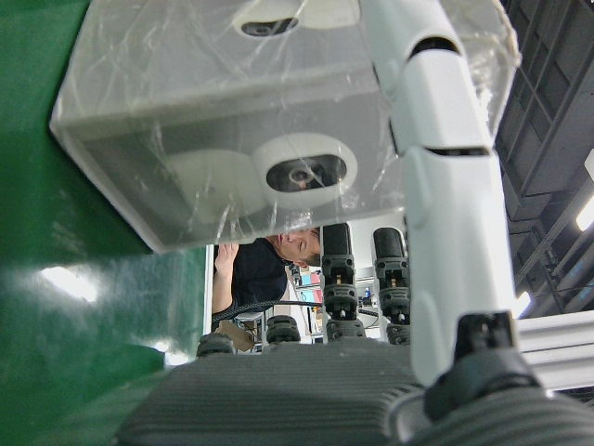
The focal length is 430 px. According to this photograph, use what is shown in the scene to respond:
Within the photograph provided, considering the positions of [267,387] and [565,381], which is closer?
[267,387]

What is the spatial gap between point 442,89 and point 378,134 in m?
0.091

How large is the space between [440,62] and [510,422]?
7.8 centimetres

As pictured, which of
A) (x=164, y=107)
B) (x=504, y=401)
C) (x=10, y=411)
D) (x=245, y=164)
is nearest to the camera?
(x=504, y=401)

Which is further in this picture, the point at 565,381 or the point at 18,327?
the point at 565,381

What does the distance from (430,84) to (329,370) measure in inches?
2.86

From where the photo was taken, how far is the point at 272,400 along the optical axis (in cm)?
9.4

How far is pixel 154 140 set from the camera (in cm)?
18.1

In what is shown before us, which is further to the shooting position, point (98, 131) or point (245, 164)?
point (245, 164)

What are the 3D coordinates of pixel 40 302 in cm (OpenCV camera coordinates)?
(-9.4, 2.8, 15.7)

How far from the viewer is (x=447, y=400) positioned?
84 mm

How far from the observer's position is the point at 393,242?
0.234 meters

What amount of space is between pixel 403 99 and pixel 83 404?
163mm

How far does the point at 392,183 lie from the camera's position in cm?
21.5

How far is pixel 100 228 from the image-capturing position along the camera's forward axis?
194 mm

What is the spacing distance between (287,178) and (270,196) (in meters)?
0.014

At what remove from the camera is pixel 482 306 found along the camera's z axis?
85 mm

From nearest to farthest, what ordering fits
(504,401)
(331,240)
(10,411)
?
(504,401)
(10,411)
(331,240)

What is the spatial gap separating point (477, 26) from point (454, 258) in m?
0.141

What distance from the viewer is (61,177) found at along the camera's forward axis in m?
0.176

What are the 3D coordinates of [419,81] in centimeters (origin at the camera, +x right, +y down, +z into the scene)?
(2.9, -3.4, 10.1)

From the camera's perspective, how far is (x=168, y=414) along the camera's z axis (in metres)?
0.091

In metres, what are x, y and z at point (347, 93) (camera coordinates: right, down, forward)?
(0.020, -0.053, 0.173)
